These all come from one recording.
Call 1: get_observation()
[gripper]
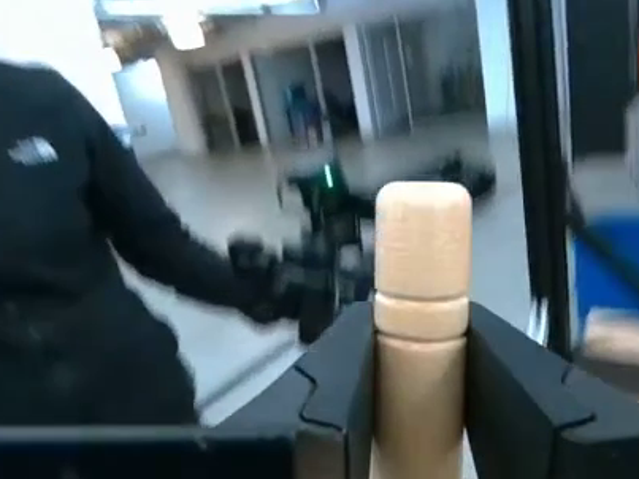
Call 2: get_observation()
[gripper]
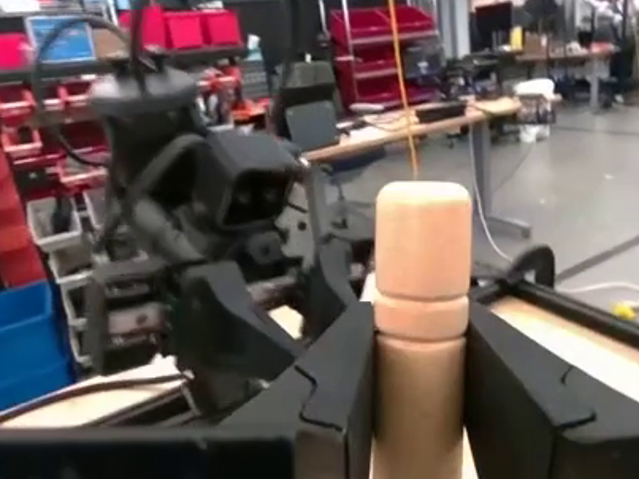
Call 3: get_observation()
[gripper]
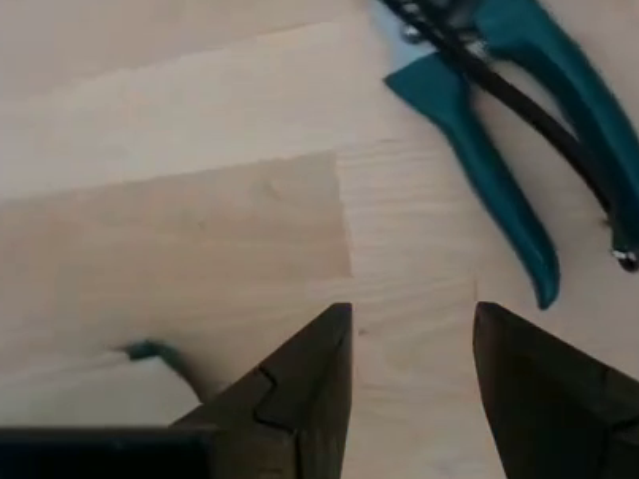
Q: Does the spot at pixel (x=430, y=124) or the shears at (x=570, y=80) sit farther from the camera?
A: spot at pixel (x=430, y=124)
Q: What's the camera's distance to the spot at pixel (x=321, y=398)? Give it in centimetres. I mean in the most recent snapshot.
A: 7
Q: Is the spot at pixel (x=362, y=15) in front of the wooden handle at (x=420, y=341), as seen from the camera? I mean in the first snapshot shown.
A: Nope
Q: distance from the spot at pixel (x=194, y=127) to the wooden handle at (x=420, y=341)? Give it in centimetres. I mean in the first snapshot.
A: 642
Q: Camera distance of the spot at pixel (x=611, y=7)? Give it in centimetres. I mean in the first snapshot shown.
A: 370
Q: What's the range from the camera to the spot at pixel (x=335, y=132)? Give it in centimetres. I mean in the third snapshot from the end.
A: 601
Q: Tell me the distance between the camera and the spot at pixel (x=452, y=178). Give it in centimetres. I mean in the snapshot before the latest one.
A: 407
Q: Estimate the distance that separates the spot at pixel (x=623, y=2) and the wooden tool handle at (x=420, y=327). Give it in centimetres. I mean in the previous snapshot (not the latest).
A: 652
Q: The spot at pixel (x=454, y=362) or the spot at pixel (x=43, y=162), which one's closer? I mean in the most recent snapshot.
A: spot at pixel (x=454, y=362)
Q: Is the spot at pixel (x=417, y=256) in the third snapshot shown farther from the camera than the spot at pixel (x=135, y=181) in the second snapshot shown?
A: Nope
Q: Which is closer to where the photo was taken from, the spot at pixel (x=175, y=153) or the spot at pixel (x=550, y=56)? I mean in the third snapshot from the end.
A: spot at pixel (x=550, y=56)
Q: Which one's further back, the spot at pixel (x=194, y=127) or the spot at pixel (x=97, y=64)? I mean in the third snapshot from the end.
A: spot at pixel (x=194, y=127)
